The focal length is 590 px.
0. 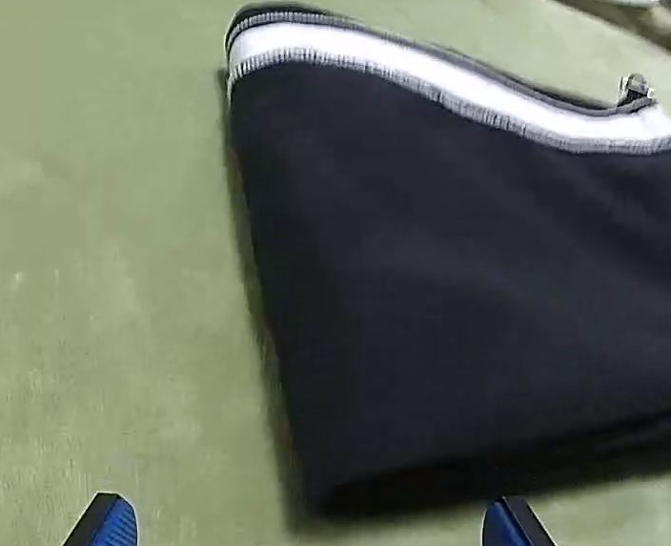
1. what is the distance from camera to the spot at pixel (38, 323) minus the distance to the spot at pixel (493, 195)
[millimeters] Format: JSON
{"estimate_mm": -56}
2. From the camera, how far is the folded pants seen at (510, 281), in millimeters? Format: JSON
{"estimate_mm": 181}
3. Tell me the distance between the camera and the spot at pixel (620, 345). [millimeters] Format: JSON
{"estimate_mm": 173}
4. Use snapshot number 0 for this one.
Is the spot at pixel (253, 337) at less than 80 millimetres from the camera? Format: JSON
{"estimate": false}
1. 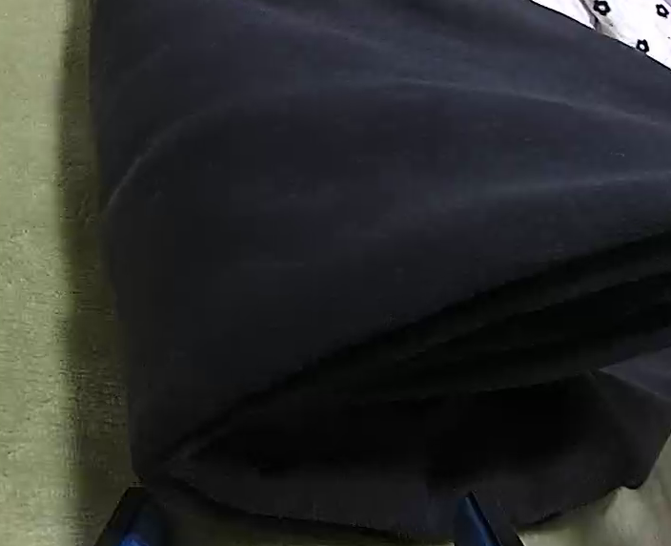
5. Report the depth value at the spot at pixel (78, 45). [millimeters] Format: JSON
{"estimate_mm": 212}
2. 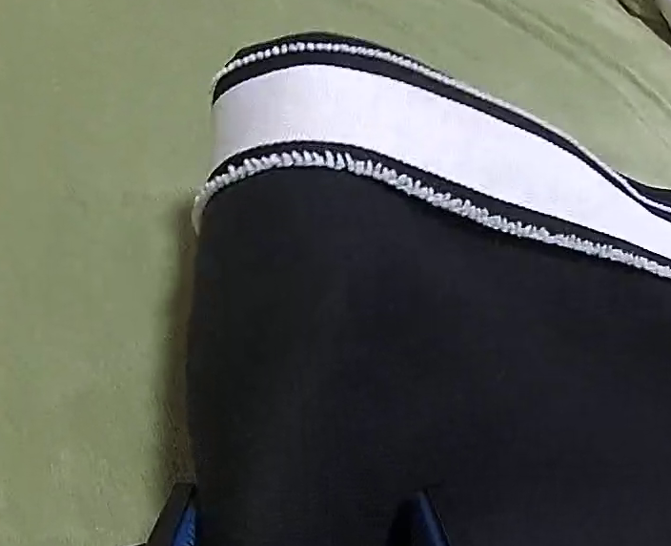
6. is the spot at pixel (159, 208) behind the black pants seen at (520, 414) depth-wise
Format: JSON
{"estimate": true}
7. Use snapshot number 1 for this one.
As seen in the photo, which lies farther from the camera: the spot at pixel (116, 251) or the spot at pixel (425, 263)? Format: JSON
{"estimate": "spot at pixel (116, 251)"}
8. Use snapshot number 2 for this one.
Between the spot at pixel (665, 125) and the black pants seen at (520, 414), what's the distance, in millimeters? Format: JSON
{"estimate_mm": 381}
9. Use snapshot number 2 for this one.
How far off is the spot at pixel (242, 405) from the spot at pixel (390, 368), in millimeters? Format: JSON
{"estimate_mm": 31}
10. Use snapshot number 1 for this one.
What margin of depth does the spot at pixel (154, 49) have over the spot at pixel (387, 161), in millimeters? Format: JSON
{"estimate_mm": 39}
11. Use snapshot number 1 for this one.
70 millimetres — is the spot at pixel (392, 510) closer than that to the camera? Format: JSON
{"estimate": false}
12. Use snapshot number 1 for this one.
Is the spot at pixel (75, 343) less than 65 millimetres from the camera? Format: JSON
{"estimate": false}
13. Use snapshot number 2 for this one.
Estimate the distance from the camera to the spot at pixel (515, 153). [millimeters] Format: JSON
{"estimate_mm": 155}
